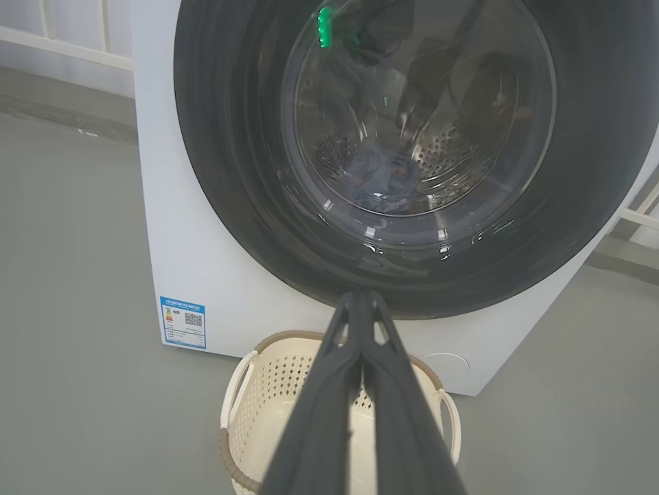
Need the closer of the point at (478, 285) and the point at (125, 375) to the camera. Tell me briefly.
the point at (478, 285)

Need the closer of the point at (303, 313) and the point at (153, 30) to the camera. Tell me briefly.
the point at (153, 30)

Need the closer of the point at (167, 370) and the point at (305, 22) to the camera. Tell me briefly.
the point at (305, 22)

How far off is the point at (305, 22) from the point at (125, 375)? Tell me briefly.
I'd say 21.6 inches.

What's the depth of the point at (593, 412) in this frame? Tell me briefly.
Maybe 24.4 inches.

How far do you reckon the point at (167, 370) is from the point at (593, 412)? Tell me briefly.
32.0 inches

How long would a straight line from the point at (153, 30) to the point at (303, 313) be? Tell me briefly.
approx 14.7 inches

